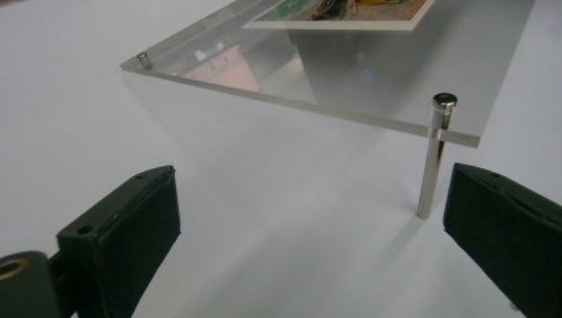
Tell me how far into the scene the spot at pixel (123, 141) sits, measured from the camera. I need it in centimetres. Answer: 18.9cm
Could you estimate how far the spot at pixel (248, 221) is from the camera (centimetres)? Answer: 14.9cm
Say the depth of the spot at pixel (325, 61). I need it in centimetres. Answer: 23.6cm
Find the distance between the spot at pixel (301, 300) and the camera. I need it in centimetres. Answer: 12.4cm
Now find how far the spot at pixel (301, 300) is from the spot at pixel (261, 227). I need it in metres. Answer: 0.039m
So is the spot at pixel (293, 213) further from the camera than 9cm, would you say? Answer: yes
